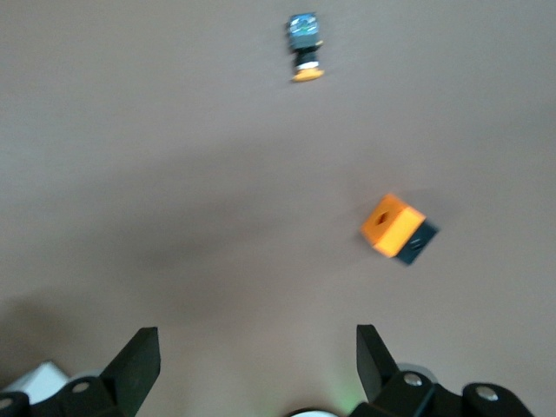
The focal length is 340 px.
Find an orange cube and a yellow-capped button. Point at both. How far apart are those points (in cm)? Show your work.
Orange cube: at (396, 227), depth ≈ 47.3 cm
Yellow-capped button: at (305, 49), depth ≈ 43.8 cm
Gap across the image ≈ 26.8 cm
Depth gap = 47.3 − 43.8 = 3.5 cm
Total distance = √(gap across the image² + depth gap²) = √(26.8² + 3.5²) = 27.0 cm
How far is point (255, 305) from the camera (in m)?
0.582
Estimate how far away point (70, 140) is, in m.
0.480
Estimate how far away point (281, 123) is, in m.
0.490
